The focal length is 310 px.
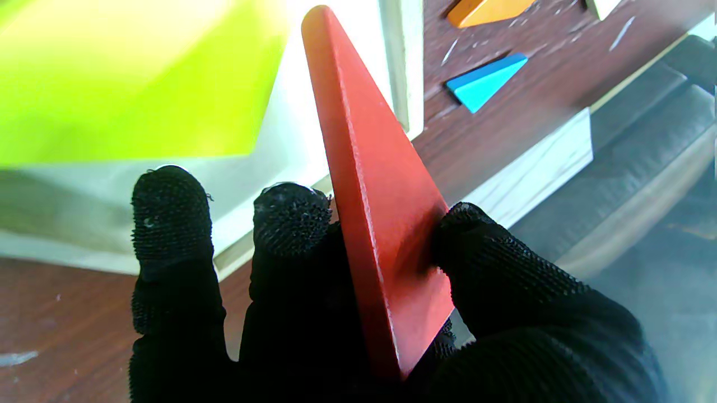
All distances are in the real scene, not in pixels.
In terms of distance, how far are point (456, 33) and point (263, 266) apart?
5.91 inches

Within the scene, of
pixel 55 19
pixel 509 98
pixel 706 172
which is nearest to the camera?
pixel 55 19

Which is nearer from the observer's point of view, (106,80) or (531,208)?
(106,80)

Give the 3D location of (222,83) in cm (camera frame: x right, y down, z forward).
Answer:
(-4.1, -3.7, 9.5)

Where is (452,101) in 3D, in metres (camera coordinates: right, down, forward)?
(0.068, -0.071, 0.213)

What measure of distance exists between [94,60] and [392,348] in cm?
9.7

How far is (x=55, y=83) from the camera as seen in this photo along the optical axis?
7.1 cm

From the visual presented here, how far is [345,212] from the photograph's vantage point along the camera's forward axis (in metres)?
0.073

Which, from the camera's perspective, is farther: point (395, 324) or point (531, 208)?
point (531, 208)

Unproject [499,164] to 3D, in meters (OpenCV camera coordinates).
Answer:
(0.218, -0.058, 0.461)

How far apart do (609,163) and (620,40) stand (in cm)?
24.0

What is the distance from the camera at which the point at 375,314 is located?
0.070m

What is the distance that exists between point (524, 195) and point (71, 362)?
56.2 centimetres

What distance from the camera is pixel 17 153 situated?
0.253ft

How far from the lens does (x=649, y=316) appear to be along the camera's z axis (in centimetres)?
41.7

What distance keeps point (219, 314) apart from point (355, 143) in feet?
0.224

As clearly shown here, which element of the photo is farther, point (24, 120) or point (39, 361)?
point (39, 361)

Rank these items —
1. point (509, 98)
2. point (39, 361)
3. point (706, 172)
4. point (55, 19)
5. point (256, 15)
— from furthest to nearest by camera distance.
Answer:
point (706, 172), point (509, 98), point (39, 361), point (256, 15), point (55, 19)

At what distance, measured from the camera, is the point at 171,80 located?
0.085m

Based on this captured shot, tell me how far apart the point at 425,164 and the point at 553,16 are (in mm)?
136

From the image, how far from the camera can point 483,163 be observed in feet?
1.310

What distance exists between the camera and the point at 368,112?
8.1cm

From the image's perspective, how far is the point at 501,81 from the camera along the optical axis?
20.7cm
